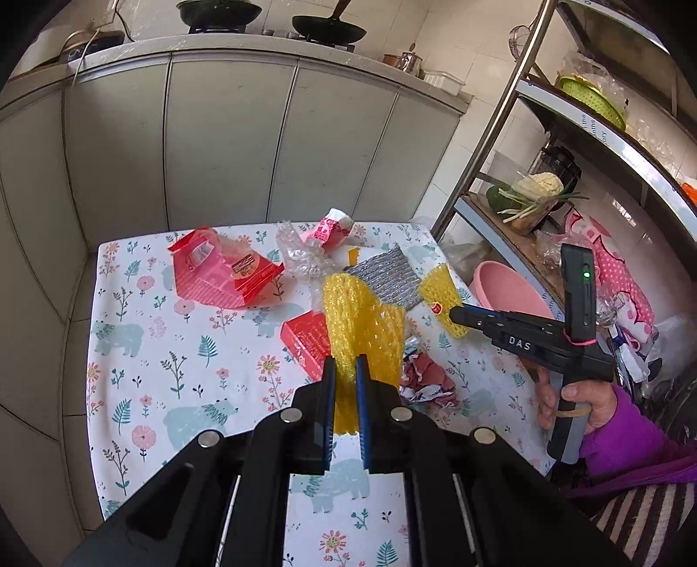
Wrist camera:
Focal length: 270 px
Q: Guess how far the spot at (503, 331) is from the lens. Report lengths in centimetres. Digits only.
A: 19.4
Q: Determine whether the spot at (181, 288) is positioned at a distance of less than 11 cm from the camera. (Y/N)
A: N
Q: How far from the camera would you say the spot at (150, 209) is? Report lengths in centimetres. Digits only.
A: 73.1
